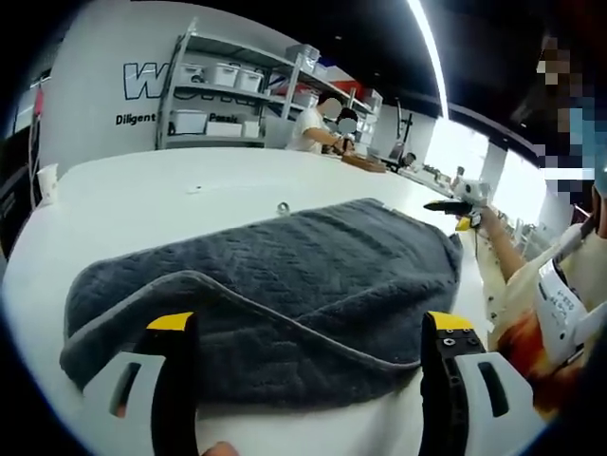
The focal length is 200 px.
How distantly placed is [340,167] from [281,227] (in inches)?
35.27

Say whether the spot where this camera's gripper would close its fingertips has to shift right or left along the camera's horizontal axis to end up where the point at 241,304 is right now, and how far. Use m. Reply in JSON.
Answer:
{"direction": "left", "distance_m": 0.053}

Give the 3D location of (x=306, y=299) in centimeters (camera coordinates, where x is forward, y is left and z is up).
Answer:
(18.7, 0.1, -7.0)

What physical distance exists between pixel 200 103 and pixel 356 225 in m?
2.67

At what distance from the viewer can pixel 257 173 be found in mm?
579

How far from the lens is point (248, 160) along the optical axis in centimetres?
73.7

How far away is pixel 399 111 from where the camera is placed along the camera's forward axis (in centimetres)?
170.3

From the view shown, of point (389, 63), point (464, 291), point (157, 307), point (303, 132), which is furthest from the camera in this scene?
point (389, 63)

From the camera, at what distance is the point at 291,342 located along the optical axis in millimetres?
134

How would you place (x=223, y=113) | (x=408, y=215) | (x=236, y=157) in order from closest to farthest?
(x=408, y=215), (x=236, y=157), (x=223, y=113)

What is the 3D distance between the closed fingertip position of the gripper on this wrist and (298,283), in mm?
82

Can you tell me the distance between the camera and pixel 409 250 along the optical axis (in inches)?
13.31

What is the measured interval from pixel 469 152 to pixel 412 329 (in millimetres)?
5984

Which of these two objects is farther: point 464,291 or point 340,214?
point 340,214

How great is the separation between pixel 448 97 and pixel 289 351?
5479 mm

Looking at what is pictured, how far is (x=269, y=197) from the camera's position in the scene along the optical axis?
421mm

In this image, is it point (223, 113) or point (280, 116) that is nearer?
point (223, 113)

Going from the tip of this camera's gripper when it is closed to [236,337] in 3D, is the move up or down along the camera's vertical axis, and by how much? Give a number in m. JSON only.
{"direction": "down", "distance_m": 0.031}

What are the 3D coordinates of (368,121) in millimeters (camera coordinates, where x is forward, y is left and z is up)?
(4347, -1507, 2651)

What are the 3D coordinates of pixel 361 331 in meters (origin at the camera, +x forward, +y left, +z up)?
(0.163, -0.049, -0.094)

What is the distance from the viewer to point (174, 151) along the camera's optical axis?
27.00 inches

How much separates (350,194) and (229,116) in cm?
261.6

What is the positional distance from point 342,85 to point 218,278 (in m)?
5.05

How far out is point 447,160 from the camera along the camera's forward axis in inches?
169.62

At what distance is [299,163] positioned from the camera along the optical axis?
888 mm

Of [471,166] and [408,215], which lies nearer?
[408,215]

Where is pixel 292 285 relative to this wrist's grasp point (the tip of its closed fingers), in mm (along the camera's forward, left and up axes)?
(77, 13, -9)
